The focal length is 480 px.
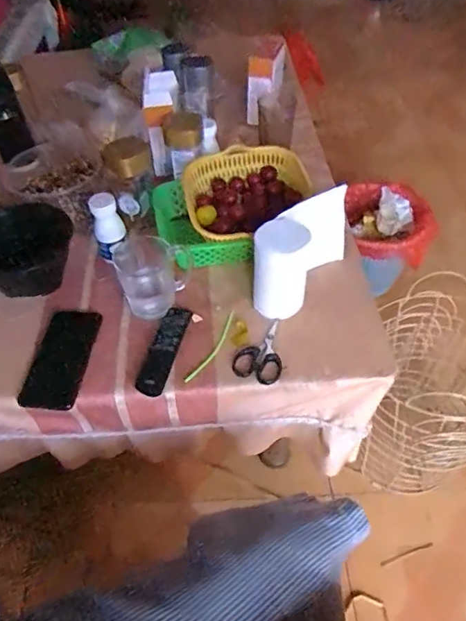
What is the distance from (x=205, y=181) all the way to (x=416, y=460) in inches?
23.37

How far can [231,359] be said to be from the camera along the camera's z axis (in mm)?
656

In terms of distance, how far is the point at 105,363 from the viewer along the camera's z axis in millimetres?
650

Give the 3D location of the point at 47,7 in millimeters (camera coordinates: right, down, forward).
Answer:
(-627, -1016, 1653)

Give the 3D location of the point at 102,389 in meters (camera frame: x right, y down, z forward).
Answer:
(-0.173, 0.105, 0.623)

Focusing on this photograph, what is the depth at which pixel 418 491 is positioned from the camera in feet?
3.145

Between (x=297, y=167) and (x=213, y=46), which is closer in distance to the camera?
(x=297, y=167)

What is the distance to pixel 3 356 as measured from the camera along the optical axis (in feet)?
2.139

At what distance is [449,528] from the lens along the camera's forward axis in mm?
908

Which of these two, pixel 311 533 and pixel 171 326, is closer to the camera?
pixel 311 533

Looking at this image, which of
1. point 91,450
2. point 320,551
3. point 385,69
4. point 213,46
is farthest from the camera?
point 385,69

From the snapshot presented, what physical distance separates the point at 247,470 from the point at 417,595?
37.6 centimetres

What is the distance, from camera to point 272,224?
2.156 ft

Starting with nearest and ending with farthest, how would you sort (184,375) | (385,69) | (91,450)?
(184,375) → (91,450) → (385,69)

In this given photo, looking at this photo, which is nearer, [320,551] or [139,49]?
[320,551]

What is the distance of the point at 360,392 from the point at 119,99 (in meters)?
0.718

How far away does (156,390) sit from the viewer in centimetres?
61.4

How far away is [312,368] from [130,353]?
9.71 inches

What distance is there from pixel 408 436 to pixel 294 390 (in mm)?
266

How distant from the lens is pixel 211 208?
2.536 ft

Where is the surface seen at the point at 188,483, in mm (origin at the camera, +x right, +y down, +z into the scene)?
(-93, 365, 994)

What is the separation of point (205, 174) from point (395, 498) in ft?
2.376

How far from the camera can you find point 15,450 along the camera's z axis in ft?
2.317
